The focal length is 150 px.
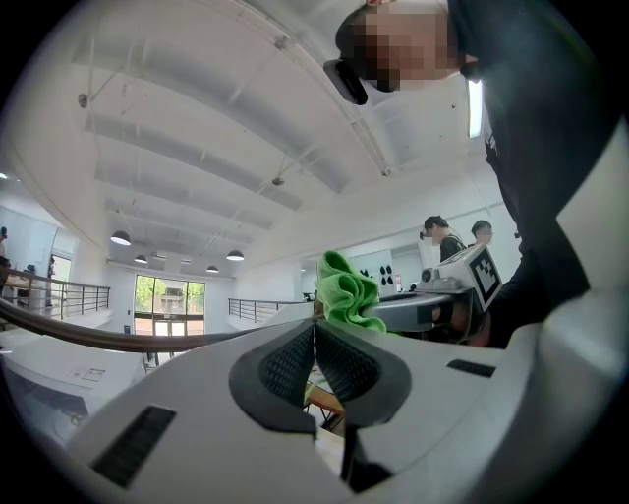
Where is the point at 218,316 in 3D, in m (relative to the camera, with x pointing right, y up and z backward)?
(-3.722, -2.648, -5.035)

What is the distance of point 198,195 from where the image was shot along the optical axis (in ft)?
9.668

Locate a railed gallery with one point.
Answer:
[58, 292]

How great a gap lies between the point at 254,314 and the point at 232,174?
4386mm

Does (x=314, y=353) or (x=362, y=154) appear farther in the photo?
(x=362, y=154)

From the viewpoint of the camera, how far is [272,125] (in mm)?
1852

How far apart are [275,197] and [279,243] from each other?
140.5cm

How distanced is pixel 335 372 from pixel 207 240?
5646 mm

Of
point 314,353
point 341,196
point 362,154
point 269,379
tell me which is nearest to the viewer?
point 269,379

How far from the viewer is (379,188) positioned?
273.4cm

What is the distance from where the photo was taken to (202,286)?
16.355ft

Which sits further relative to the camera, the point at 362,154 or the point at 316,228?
the point at 316,228

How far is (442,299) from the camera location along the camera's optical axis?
0.124 metres

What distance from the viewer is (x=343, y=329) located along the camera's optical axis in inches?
3.55

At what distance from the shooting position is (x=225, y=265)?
546.8cm

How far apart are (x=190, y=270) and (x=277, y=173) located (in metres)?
4.668

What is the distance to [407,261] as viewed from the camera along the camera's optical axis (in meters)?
3.907

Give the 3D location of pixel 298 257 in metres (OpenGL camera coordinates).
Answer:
(-0.383, -0.205, -3.856)
